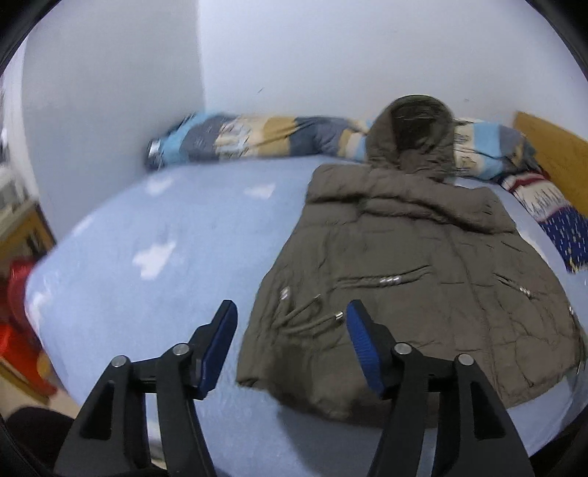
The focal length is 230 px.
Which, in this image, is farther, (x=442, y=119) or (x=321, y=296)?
(x=442, y=119)

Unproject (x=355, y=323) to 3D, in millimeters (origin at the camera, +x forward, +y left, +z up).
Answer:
(98, -29, -35)

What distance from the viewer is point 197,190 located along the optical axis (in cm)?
56.0

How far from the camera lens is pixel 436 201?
1.074ft

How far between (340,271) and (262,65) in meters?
1.227

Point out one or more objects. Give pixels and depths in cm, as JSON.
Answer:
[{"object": "light blue bed", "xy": [154, 257], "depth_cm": 33.9}, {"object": "patterned quilt roll", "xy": [257, 141], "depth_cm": 74.0}, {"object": "olive hooded puffer jacket", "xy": [412, 279], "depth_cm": 24.0}]

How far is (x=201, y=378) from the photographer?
0.063m

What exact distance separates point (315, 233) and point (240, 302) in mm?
137

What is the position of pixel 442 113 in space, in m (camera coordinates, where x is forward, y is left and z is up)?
(0.440, -0.412, 0.366)

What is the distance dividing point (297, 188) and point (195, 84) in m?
1.011

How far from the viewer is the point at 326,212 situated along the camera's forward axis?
35.6cm

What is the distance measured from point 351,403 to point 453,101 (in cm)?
136.6

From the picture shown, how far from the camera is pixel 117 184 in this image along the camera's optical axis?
63.6 cm

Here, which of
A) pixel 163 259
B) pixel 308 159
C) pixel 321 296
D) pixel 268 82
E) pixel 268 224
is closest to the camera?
pixel 321 296

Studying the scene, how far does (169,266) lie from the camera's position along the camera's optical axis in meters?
0.320

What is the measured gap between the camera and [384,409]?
0.431ft

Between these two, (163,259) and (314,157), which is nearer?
(163,259)

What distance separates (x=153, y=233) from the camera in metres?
0.401
